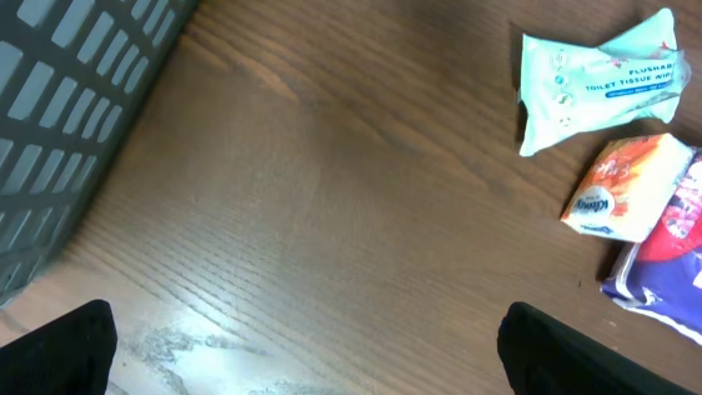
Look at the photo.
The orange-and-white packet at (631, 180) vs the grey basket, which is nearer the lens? The grey basket.
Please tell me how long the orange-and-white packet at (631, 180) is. 0.075 m.
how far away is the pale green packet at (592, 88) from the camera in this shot 0.278 m.
